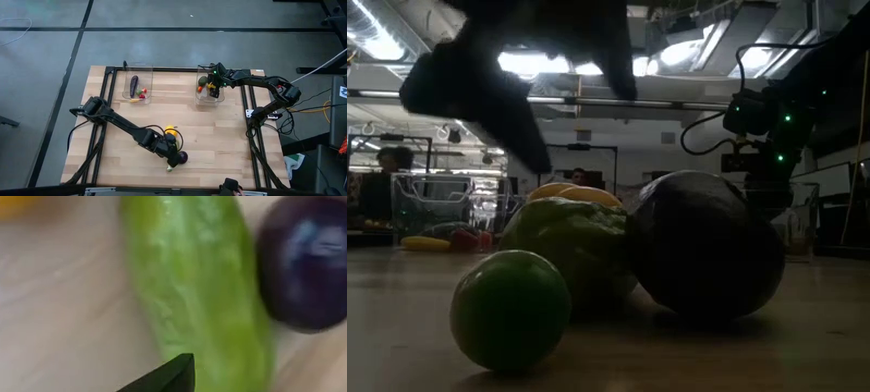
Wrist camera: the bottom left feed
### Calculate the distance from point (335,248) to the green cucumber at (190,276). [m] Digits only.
0.062

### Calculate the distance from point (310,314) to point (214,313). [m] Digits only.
0.043

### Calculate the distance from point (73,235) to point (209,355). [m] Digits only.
0.081

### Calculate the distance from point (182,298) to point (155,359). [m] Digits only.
0.059

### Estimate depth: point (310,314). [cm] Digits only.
13.7

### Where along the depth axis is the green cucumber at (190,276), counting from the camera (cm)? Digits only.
12.8

